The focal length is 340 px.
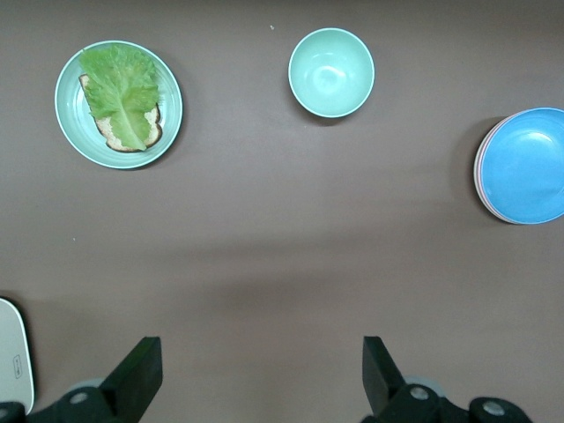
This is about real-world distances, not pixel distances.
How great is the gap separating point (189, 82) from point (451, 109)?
0.454 m

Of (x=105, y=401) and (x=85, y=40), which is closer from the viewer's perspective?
(x=105, y=401)

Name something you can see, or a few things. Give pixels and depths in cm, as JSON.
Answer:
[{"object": "blue plate", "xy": [526, 165], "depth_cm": 60.7}]

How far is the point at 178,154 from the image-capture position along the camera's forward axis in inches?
22.84

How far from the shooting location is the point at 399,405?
0.325 feet

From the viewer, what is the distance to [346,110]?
55.0 centimetres

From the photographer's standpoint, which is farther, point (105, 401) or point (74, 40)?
point (74, 40)

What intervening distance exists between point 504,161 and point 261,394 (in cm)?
61.6

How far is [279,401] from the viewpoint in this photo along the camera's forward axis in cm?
64.5

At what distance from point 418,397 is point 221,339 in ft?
1.876

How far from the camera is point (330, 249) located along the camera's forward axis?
2.014 ft

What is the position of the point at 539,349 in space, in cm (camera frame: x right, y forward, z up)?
(49.8, 66.2, -26.2)

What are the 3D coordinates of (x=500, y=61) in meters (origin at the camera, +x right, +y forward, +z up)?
(0.375, 0.590, 0.269)

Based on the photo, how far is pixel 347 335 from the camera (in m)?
0.636

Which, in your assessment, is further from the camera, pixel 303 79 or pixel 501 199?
pixel 501 199

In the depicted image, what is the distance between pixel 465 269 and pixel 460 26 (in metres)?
0.428

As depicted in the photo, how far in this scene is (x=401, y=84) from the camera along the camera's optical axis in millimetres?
586

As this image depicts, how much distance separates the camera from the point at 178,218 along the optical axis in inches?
23.36
